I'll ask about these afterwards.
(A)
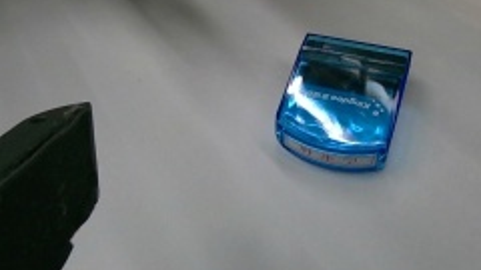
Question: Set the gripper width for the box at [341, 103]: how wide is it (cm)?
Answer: 4.7

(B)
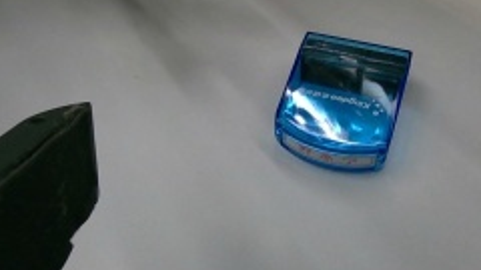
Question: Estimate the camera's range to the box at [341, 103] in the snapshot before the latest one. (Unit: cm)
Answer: 18.0

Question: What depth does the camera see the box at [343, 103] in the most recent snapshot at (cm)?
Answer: 17.9

